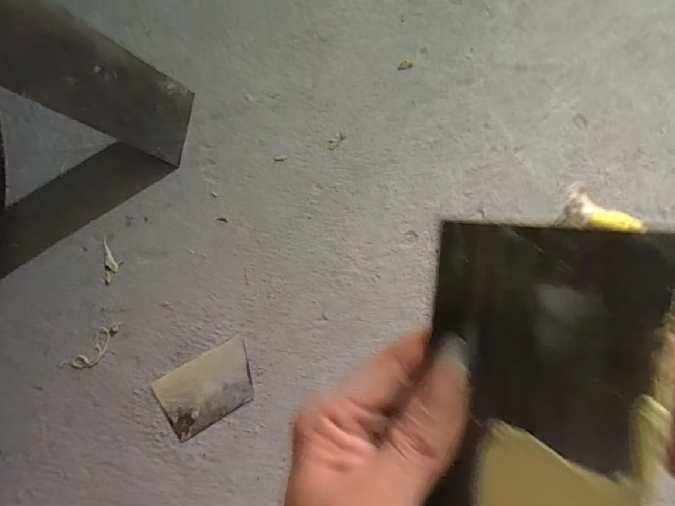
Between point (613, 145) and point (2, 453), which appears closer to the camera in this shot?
point (2, 453)

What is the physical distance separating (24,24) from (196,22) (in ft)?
0.742

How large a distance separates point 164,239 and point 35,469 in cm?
27.7

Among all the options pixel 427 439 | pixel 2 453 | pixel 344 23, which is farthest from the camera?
pixel 344 23

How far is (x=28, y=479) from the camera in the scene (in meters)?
0.447

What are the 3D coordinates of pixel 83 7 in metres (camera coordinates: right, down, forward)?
(-0.337, -0.327, 0.562)

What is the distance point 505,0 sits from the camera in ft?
1.800

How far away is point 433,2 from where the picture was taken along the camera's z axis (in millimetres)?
548

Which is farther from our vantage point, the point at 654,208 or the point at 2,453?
the point at 654,208

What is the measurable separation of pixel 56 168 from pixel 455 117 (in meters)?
0.509

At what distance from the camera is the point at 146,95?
0.488 m

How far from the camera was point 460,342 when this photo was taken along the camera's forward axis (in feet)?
0.499

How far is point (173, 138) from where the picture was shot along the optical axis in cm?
51.4

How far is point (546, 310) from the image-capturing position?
13.1cm

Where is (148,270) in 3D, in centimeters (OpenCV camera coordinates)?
(-22.3, 2.0, 49.8)

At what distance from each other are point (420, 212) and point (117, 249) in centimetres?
36.3

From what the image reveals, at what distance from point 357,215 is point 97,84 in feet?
1.028

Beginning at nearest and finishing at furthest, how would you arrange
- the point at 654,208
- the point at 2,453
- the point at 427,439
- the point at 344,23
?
the point at 427,439, the point at 2,453, the point at 654,208, the point at 344,23

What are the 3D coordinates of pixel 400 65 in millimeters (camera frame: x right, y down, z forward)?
(80, -237, 536)

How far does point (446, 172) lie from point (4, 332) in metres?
0.540

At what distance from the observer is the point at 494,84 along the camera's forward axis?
529mm

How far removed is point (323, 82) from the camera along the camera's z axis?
0.535 m
